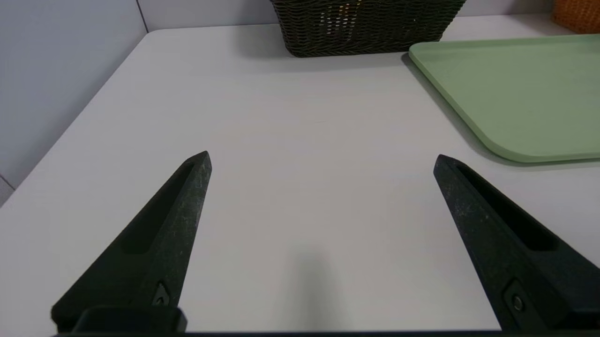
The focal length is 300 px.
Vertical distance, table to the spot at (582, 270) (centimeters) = 12
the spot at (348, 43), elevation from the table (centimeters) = 2
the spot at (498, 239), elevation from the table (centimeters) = 11
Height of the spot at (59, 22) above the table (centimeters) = 8
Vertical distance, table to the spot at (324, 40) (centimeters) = 3
